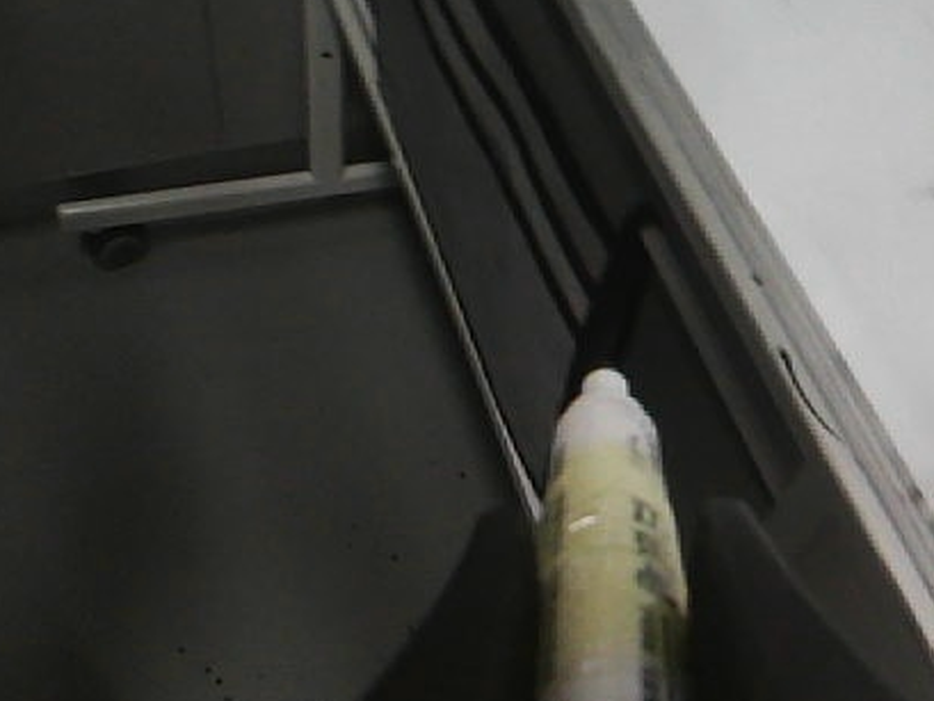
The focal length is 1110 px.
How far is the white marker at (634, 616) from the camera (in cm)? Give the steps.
True size: about 1.3 cm
Opposite edges: (541, 614), (685, 618)
Apparent size = sqrt((685 - 541)^2 + (618 - 614)^2) = 144 px
Depth = focal length * true size / apparent size = 1110 * 1.3 / 144 = 10.0 cm
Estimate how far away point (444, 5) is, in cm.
70.2
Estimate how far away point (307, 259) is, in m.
1.352
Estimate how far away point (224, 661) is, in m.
1.054
